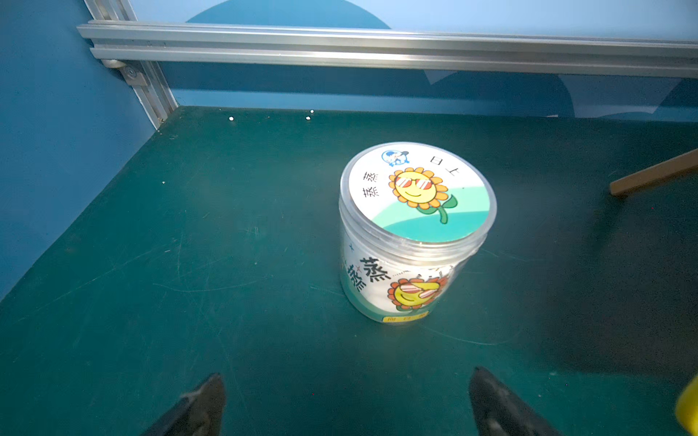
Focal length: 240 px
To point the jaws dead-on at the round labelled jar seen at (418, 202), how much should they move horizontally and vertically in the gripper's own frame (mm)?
37 millimetres right and 48 millimetres up.
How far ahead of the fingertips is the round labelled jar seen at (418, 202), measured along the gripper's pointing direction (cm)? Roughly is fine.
5 centimetres.
